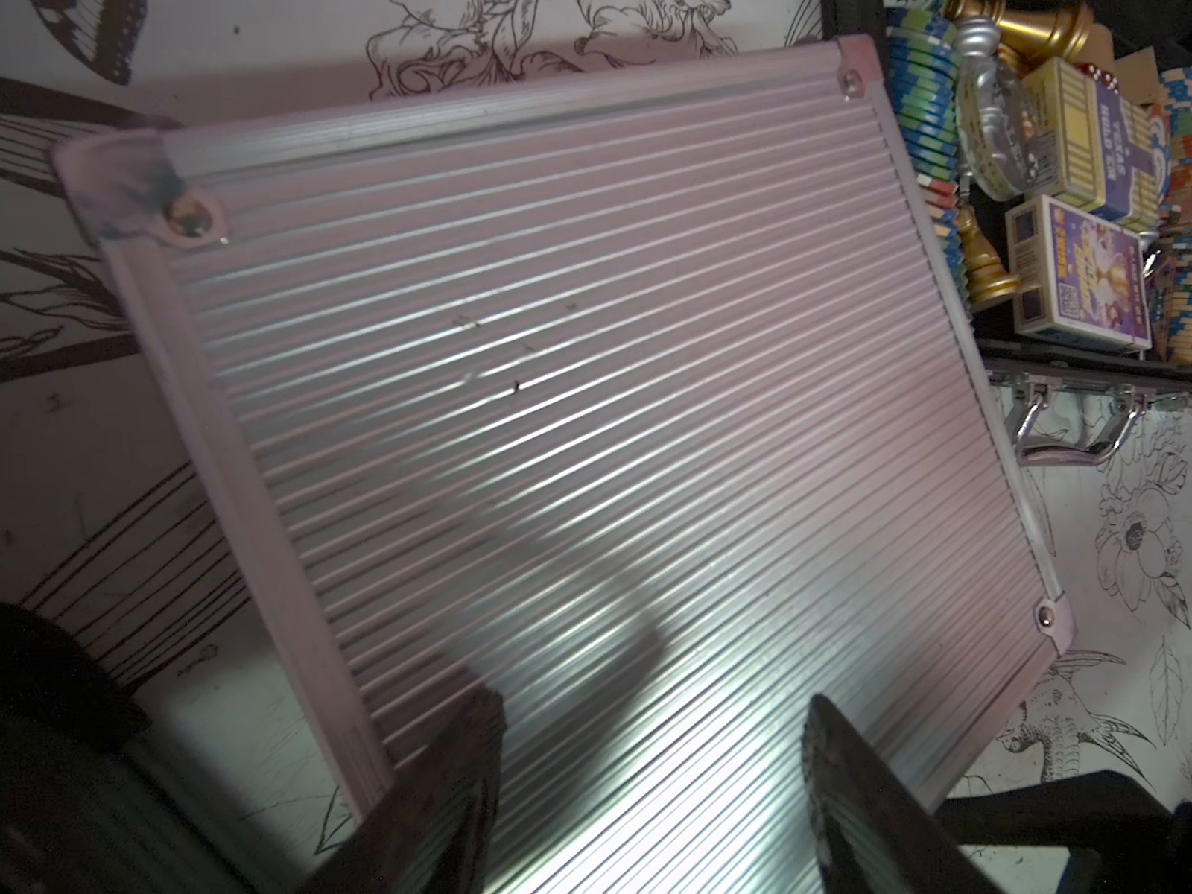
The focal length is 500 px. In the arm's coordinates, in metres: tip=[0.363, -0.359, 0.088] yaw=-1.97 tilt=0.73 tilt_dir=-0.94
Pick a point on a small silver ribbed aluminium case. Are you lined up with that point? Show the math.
Small silver ribbed aluminium case: at (559, 343)
Going straight down, the gripper lands at: (623, 693)
Offset right in the image ≈ -0.015 m
Offset up in the image ≈ 0.073 m
Image right, in the arm's axes = (cos(yaw), sin(yaw)) = (cos(-1.97), sin(-1.97)) = (-0.389, -0.921)
Image up, in the arm's axes = (-sin(yaw), cos(yaw)) = (0.921, -0.389)
Move = offset right * image right + offset up * image up = -0.015 * (-0.389, -0.921) + 0.073 * (0.921, -0.389) = (0.073, -0.015) m
New position = tip + move = (0.363, -0.359) + (0.073, -0.015) = (0.436, -0.374) m
Length of the move = sqrt(0.073^2 + (-0.015)^2) = 0.075 m
Lined up (within 0.02 m)? 0.075 >= 0.02, so no
